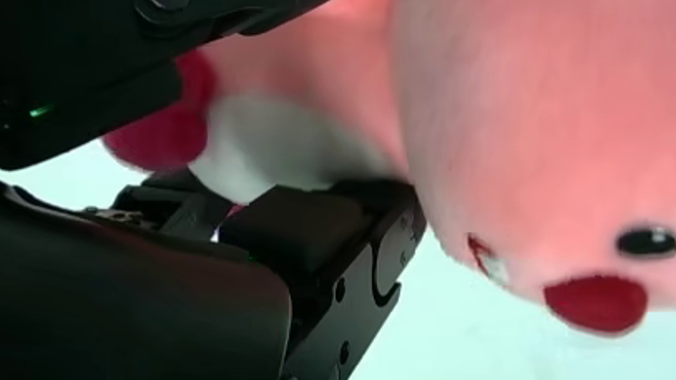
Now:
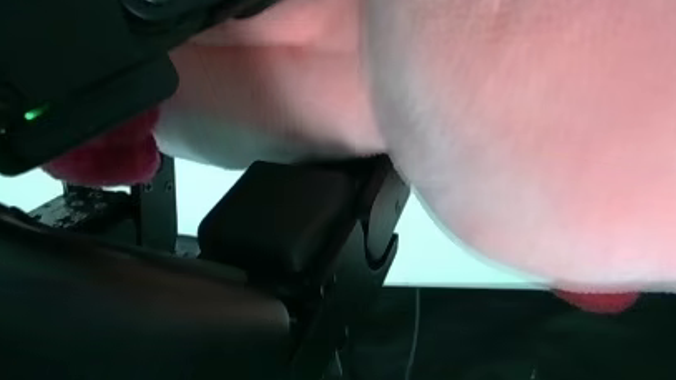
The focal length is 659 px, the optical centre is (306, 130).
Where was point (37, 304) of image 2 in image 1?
on the gripper
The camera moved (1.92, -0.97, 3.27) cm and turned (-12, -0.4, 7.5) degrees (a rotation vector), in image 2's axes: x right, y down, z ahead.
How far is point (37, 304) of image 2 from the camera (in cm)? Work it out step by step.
Match in image 1: it moves with the camera, so can't triangulate
Depth by eye ≈ 6.0 cm
